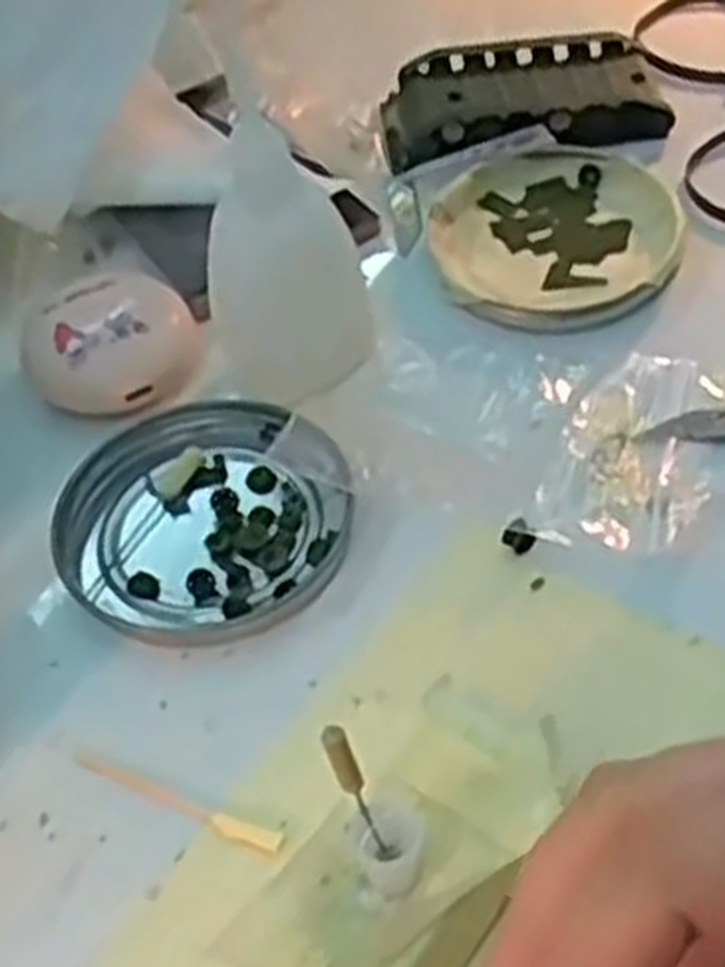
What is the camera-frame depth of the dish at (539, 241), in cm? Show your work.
Opposite edges: (425, 240), (685, 240)
True size parallel to the image plane ~ 8.4 cm
Size in the image = 685 - 425 = 260 px
Focal length ~ 1300 px
Distance from the camera = focal length * true size / size in the image = 1300 * 8.4 / 260 = 42.0 cm
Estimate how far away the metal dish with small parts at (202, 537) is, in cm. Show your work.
Opposite edges: (50, 526), (352, 526)
True size parallel to the image plane ~ 8.3 cm
Size in the image = 352 - 50 = 302 px
Distance from the camera = focal length * true size / size in the image = 1300 * 8.3 / 302 = 35.7 cm
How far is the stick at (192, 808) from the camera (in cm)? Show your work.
Opposite edges: (77, 761), (282, 849)
True size parallel to the image plane ~ 5.3 cm
Size in the image = sqrt((282 - 77)**2 + (849 - 761)**2) = 223 px
Distance from the camera = focal length * true size / size in the image = 1300 * 5.3 / 223 = 30.9 cm
